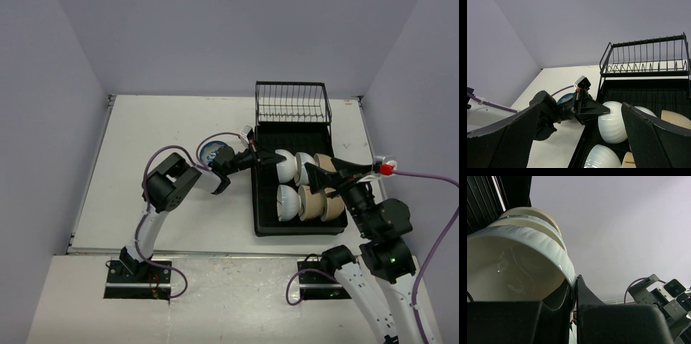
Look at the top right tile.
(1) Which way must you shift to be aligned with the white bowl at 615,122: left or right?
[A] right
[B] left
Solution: A
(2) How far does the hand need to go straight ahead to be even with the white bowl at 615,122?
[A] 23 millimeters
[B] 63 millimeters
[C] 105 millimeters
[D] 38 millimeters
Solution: B
